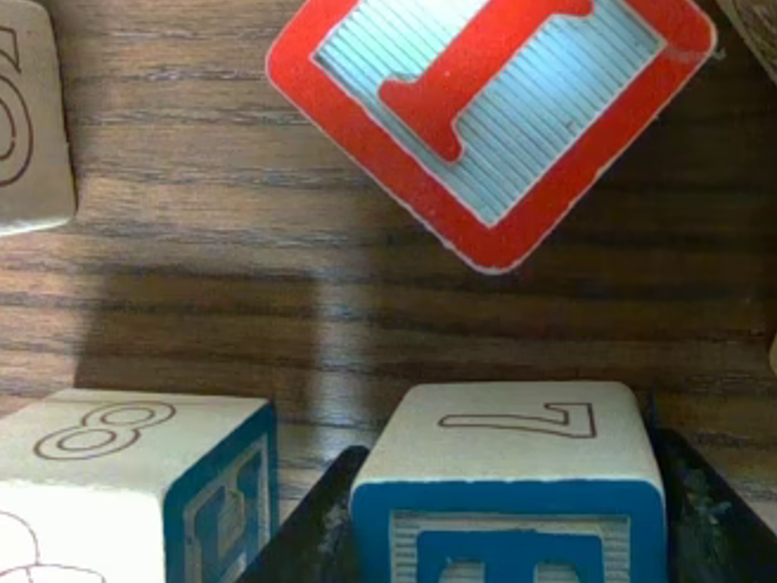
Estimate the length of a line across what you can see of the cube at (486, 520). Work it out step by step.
Real size ~ 3.0 cm
Endpoints: (354, 520), (664, 520)
Size in pixels = 664 - 354 = 310 px
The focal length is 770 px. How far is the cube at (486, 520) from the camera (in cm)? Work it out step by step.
Distance from the camera = focal length * real size / size in pixels = 770 * 3.0 / 310 = 7.5 cm
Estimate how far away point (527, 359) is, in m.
0.102
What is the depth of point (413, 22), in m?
0.068
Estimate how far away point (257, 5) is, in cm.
10.0
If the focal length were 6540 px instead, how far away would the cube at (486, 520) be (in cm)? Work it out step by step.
Distance from the camera = focal length * real size / size in pixels = 6540 * 3.0 / 310 = 63.3 cm
